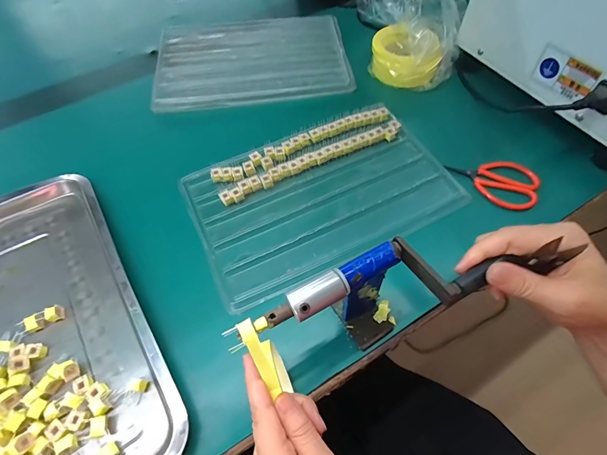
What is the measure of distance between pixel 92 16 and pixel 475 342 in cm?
121.7

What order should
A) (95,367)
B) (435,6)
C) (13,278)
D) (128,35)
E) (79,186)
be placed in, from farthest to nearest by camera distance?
(128,35), (435,6), (79,186), (13,278), (95,367)

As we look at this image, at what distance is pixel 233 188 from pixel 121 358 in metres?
0.23

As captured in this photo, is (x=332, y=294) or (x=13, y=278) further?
(x=13, y=278)

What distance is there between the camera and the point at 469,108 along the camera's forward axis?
543mm

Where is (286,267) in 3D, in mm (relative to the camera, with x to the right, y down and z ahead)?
(-19, 47, 401)

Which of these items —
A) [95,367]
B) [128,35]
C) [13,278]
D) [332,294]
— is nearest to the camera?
[332,294]

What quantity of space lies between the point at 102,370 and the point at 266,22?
2.091ft

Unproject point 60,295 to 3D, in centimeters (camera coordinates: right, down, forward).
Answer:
(-27.5, 7.7, 39.2)

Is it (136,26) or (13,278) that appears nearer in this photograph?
(13,278)

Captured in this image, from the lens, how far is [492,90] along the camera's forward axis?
20.90 inches

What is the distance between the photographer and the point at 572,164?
477 mm

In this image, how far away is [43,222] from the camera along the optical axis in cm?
44.0

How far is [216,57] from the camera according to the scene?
23.91 inches

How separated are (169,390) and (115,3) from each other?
75.9 cm

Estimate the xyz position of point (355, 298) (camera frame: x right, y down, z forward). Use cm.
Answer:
(5.6, 7.7, 37.5)

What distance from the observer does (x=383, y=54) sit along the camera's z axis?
1.800 ft

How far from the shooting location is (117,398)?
33.4 centimetres

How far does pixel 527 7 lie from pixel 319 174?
336mm

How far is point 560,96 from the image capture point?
0.45 metres

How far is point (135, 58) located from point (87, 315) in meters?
0.48

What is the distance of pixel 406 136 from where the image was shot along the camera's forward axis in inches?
19.54

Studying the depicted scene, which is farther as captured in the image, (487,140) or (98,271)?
(487,140)
